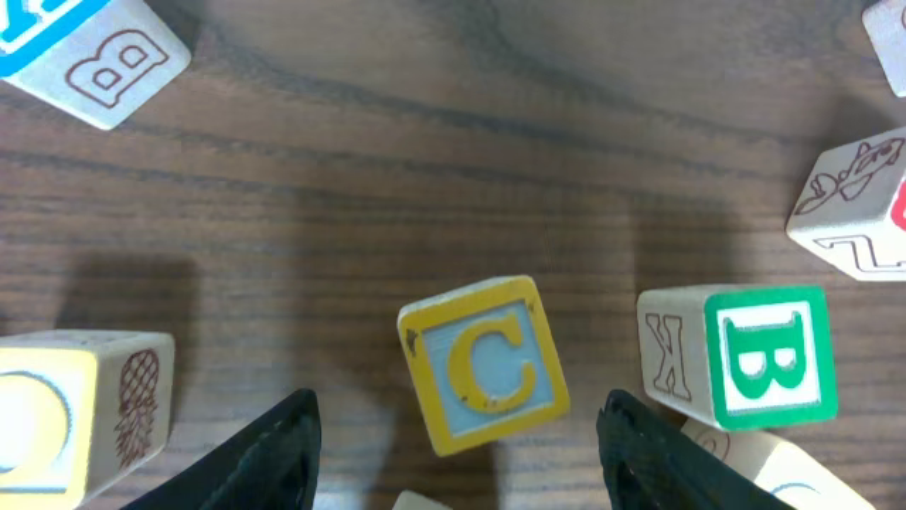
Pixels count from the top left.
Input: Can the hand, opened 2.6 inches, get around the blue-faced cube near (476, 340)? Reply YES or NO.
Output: YES
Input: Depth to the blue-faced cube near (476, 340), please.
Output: The blue-faced cube near (476, 340) sits about 3.6 inches away.
